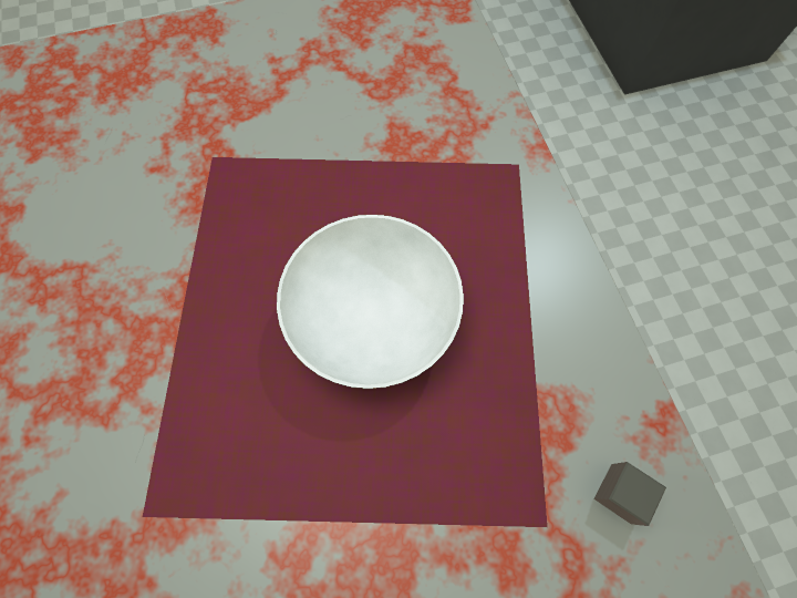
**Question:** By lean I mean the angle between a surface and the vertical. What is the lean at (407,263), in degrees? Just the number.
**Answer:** 38

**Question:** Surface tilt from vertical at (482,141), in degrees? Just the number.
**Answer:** 90

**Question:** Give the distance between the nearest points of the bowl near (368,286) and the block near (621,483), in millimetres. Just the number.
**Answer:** 184

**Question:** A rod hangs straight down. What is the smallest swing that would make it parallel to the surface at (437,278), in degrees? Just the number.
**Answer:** 28

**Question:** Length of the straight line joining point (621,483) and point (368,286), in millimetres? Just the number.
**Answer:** 298

